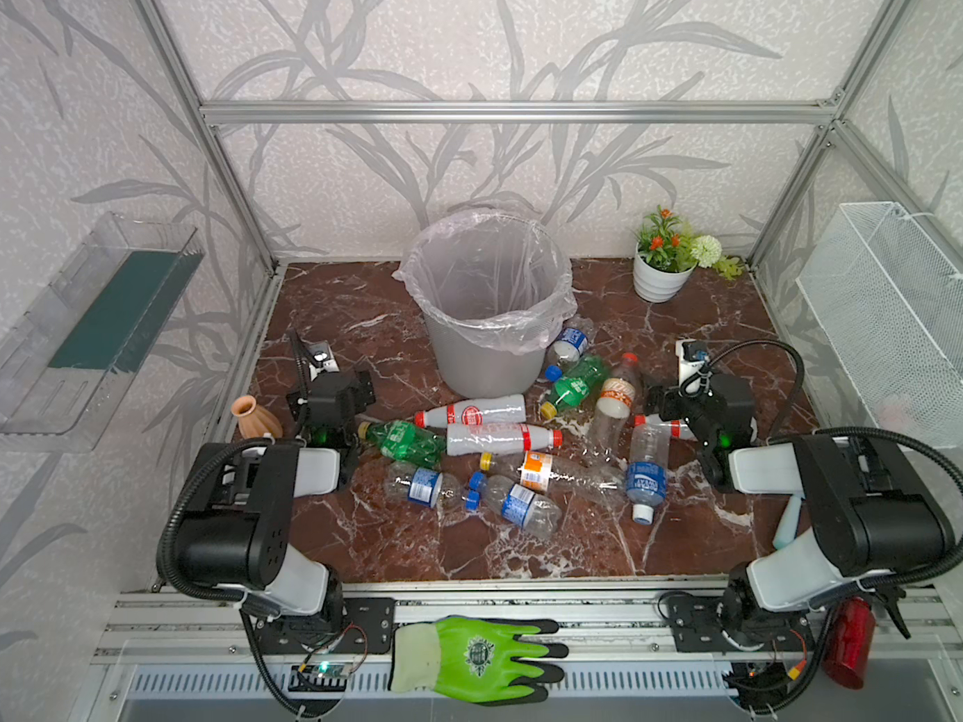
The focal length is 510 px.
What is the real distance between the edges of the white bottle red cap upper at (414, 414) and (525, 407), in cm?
20.6
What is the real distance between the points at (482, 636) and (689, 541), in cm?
36.1
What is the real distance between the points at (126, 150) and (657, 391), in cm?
93.9
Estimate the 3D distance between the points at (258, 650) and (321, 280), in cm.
73.2
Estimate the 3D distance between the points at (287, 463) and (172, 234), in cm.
59.3
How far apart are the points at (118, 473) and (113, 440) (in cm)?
5.3
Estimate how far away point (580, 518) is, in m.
0.855
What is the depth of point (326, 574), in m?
0.657
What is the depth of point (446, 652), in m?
0.720
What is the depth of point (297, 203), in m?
1.140
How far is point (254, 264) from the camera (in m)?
1.228
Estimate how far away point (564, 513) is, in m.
0.855
